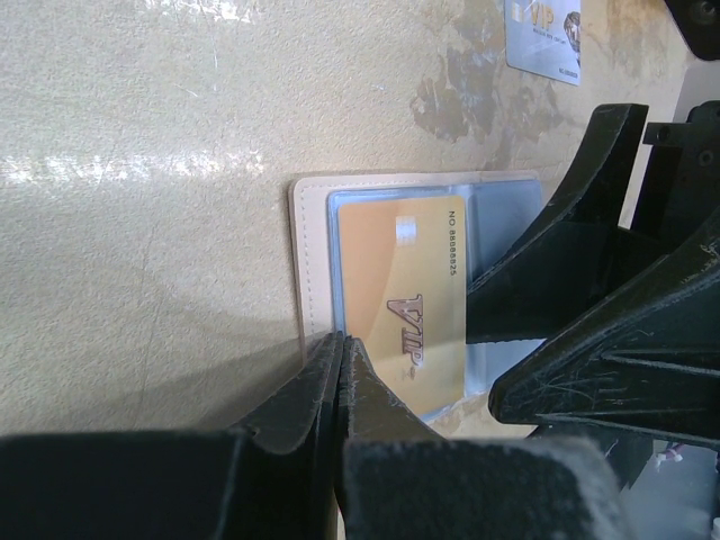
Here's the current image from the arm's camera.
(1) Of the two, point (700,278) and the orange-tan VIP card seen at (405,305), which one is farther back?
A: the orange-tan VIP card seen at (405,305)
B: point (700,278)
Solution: A
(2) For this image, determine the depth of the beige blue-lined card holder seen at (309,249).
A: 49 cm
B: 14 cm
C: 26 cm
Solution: B
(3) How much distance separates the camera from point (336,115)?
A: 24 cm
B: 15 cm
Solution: B
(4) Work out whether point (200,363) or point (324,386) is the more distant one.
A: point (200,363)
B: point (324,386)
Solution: A
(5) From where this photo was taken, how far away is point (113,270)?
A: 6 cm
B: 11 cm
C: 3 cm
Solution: B
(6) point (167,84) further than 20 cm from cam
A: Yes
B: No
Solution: B
